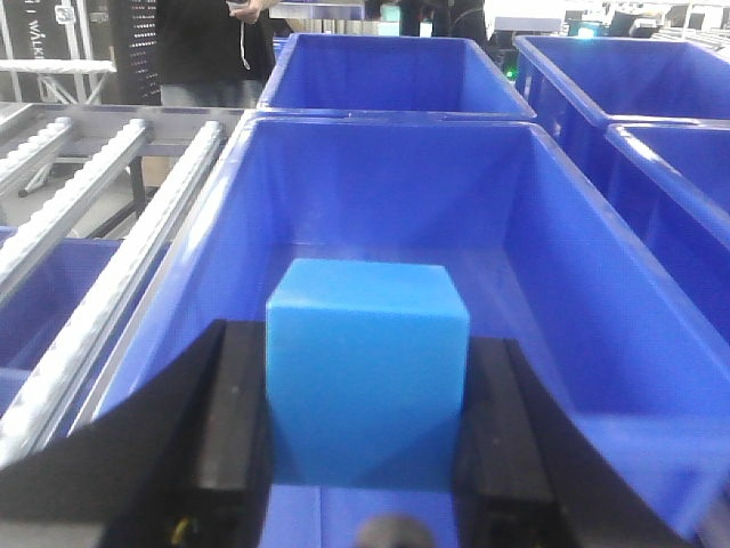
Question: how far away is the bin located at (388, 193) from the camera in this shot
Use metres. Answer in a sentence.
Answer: The bin located at (388, 193) sits 0.691 metres from the camera.

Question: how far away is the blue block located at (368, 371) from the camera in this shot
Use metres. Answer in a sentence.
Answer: The blue block located at (368, 371) sits 0.096 metres from the camera.

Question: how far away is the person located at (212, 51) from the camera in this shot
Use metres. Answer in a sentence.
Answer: The person located at (212, 51) sits 1.768 metres from the camera.

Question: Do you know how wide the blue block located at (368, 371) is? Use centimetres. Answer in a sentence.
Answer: Edge to edge, the blue block located at (368, 371) spans 3.4 centimetres.

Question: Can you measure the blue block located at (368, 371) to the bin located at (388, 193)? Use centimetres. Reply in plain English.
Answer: Straight-line distance, the blue block located at (368, 371) to the bin located at (388, 193): 60.3 centimetres.

